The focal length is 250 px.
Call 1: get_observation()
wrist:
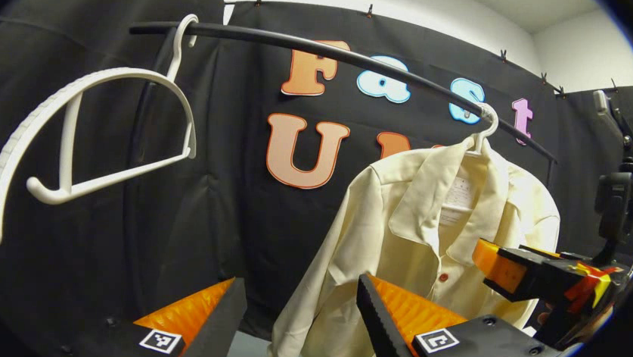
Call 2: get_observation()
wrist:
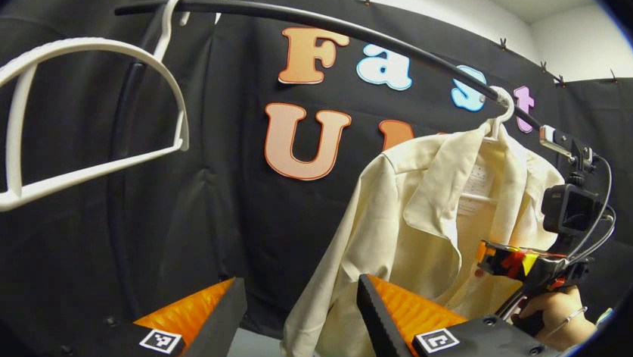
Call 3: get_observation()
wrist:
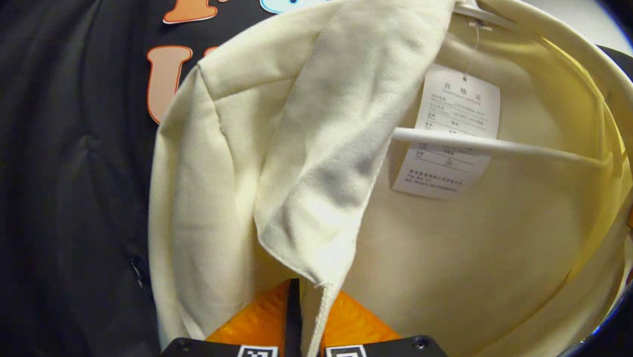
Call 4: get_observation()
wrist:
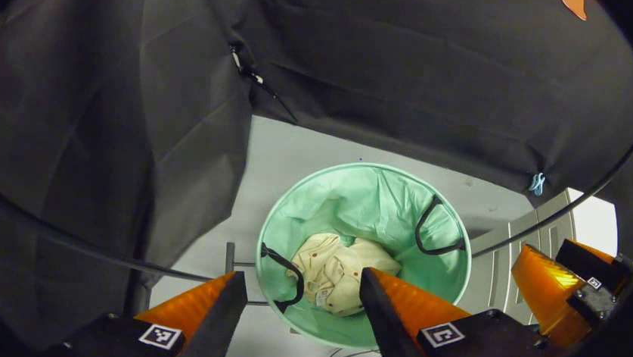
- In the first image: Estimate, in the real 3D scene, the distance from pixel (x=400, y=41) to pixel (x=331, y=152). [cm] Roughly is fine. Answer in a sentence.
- A string stretched from pixel (x=400, y=41) to pixel (x=331, y=152) would measure 68 cm.
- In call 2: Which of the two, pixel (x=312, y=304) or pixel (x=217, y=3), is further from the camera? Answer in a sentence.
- Ranking pixel (x=312, y=304) and pixel (x=217, y=3) by depth, the farther comes out as pixel (x=312, y=304).
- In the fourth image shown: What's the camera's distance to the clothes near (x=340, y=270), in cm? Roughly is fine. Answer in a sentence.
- Seen from the camera, the clothes near (x=340, y=270) lies at a depth of 59 cm.
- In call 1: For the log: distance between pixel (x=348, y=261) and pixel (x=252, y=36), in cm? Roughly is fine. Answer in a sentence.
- Between pixel (x=348, y=261) and pixel (x=252, y=36), the distance is 37 cm.
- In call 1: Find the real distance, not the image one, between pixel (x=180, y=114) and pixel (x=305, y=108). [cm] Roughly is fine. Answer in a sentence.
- A straight line from pixel (x=180, y=114) to pixel (x=305, y=108) would be 48 cm long.
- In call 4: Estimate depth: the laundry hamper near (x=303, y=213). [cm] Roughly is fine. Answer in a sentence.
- The laundry hamper near (x=303, y=213) is at a depth of 48 cm.
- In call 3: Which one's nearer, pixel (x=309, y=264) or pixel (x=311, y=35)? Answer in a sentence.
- The nearer to the camera, of pixel (x=309, y=264) and pixel (x=311, y=35), is pixel (x=309, y=264).
